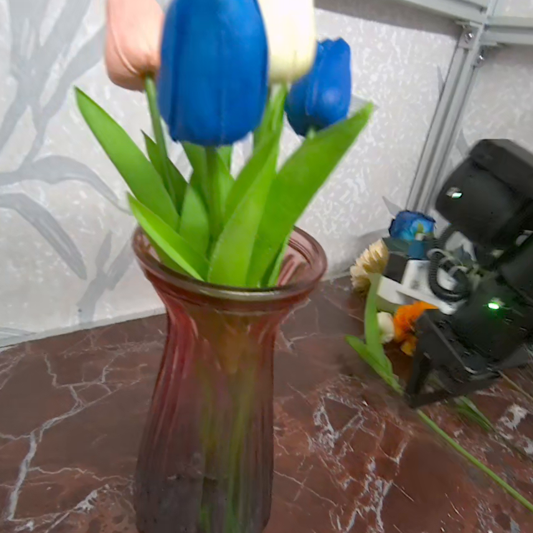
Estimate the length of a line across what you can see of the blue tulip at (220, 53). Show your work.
True size ~ 3.0 cm
Edges: (161, 53), (268, 53)
Size in the image = 268 - 161 = 107 px
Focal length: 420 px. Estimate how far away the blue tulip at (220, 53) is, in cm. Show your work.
Depth = focal length * true size / size in the image = 420 * 3.0 / 107 = 11.8 cm
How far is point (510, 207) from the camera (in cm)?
31.3
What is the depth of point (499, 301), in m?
0.33
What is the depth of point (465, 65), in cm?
66.9
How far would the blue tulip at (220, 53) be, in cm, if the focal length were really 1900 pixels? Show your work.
Depth = focal length * true size / size in the image = 1900 * 3.0 / 107 = 53.3 cm
